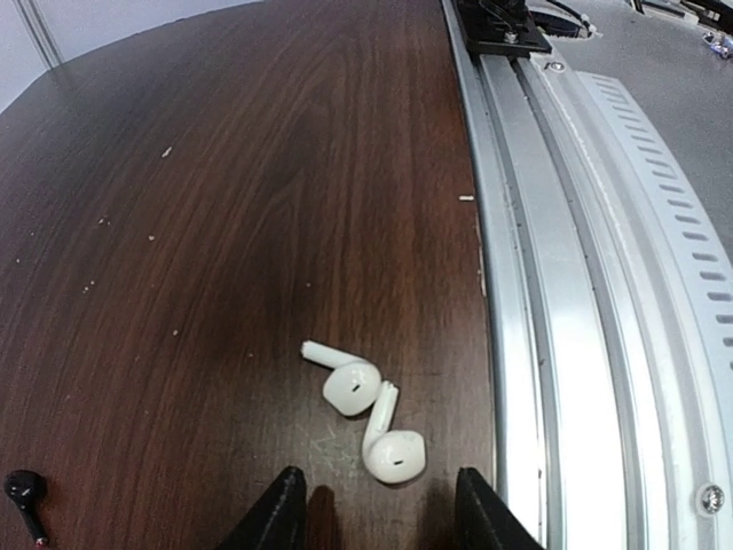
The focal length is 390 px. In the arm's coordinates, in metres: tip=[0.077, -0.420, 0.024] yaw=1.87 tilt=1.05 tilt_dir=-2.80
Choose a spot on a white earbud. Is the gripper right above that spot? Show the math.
White earbud: at (352, 384)
Spot straight below the gripper: (384, 490)
Error right in the image ≈ -0.009 m
Error up in the image ≈ 0.030 m
Image right, in the arm's axes = (cos(yaw), sin(yaw)) = (cos(1.87), sin(1.87)) = (-0.295, 0.956)
Image up, in the arm's axes = (-sin(yaw), cos(yaw)) = (-0.956, -0.295)
Move = error right · image right + error up · image up = -0.009 · (-0.295, 0.956) + 0.030 · (-0.956, -0.295) = (-0.026, -0.017) m
Goal = tip + move = (0.077, -0.420) + (-0.026, -0.017) = (0.051, -0.437) m
Distance to move = √((-0.026)² + (-0.017)²) = 0.031 m
Lined up (within 0.02 m)? 0.031 ≥ 0.02, so no
